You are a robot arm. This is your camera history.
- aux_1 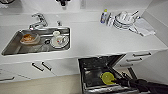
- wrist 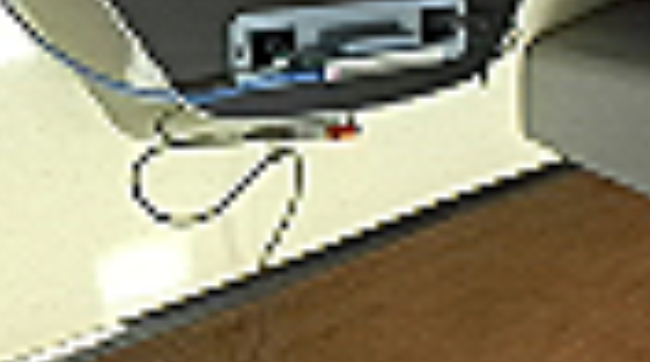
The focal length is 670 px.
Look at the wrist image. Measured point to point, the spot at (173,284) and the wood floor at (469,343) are 719 mm apart.
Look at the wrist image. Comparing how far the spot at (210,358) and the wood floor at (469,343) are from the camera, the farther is the wood floor at (469,343).
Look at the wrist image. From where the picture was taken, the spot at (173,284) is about 931 mm away.
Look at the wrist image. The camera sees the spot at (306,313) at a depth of 1143 mm.
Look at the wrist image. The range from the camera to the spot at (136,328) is 927 mm.
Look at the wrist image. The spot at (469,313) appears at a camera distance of 1381 mm.
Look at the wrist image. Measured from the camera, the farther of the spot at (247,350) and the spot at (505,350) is the spot at (505,350).
